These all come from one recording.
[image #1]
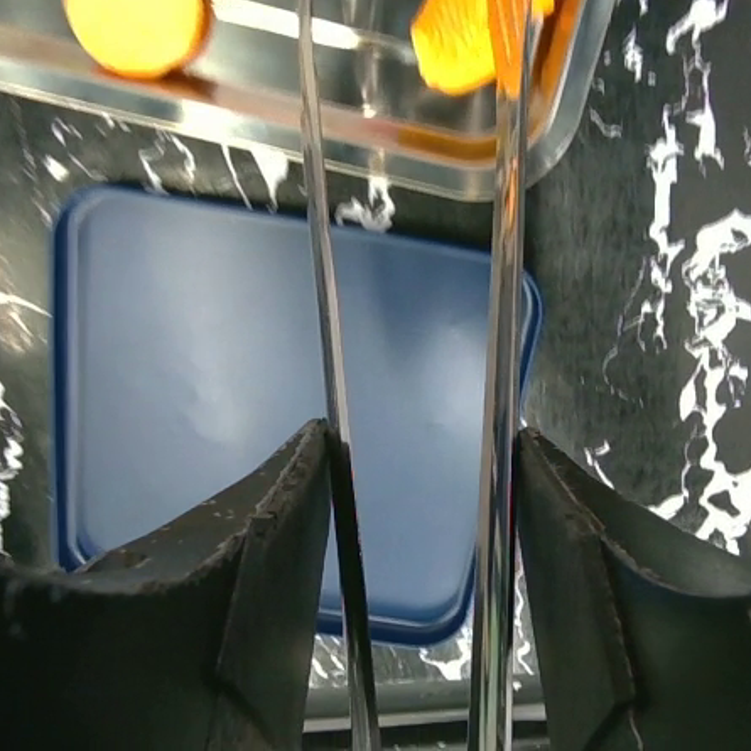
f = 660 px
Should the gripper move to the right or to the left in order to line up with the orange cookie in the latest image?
left
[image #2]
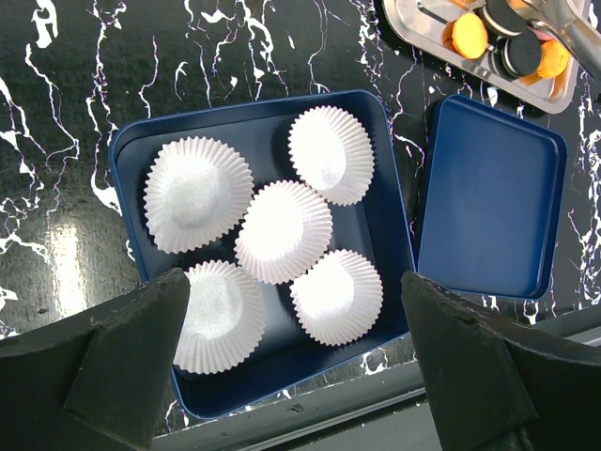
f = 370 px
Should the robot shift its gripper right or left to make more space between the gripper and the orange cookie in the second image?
left
